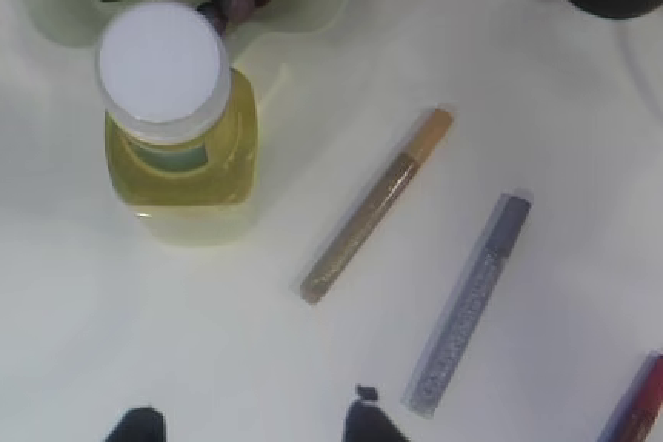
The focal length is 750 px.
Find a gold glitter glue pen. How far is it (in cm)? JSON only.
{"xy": [403, 168], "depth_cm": 41.8}
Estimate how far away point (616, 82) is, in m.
0.432
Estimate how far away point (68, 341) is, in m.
0.417
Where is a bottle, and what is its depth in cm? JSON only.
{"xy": [182, 127], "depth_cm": 23.0}
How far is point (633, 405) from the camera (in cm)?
40.7
